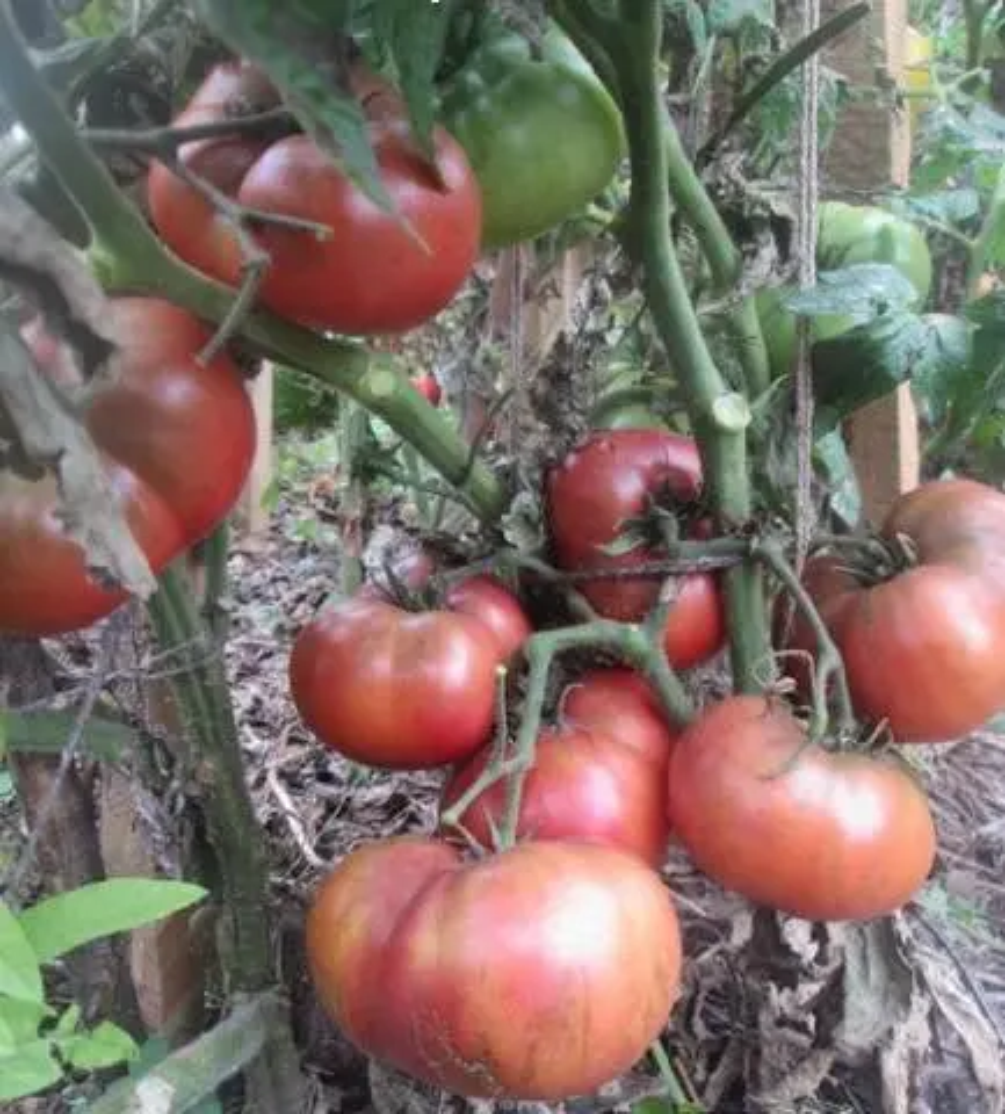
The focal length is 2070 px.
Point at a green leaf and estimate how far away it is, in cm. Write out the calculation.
Pixel: (103, 913)
Opposite edges: (24, 931), (200, 887)
Apparent span = √((200 − 24)² + (931 − 887)²) = 181 px
True span ≈ 5.1 cm
Depth = focal length × true span ÷ apparent span = 2070 × 5.1 ÷ 181 = 58.3 cm
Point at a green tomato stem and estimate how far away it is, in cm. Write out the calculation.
Pixel: (537, 688)
Opposite edges: (442, 818), (660, 625)
Apparent span = √((660 − 442)² + (818 − 625)²) = 291 px
True span ≈ 9.7 cm
Depth = focal length × true span ÷ apparent span = 2070 × 9.7 ÷ 291 = 69.0 cm
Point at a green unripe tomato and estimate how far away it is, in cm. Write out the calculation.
Pixel: (532, 135)
Opposite edges: (518, 40), (546, 230)
Apparent span = √((546 − 518)² + (230 − 40)²) = 192 px
True span ≈ 6.2 cm
Depth = focal length × true span ÷ apparent span = 2070 × 6.2 ÷ 192 = 66.8 cm
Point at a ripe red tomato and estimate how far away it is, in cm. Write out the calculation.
Pixel: (497, 961)
Opposite edges: (307, 948), (678, 980)
Apparent span = √((678 − 307)² + (980 − 948)²) = 372 px
True span ≈ 10.7 cm
Depth = focal length × true span ÷ apparent span = 2070 × 10.7 ÷ 372 = 59.5 cm
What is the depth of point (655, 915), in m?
0.61
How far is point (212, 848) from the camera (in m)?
0.76
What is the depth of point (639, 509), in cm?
71.7
